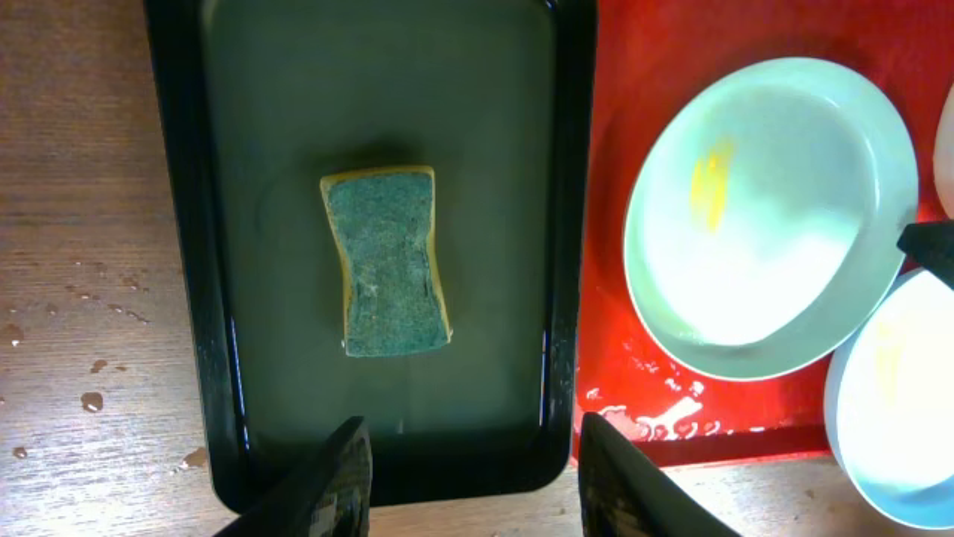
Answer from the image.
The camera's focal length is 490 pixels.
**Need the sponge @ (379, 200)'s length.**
9.4 cm

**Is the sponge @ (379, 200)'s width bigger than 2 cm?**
Yes

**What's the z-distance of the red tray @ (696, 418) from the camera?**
32.3 cm

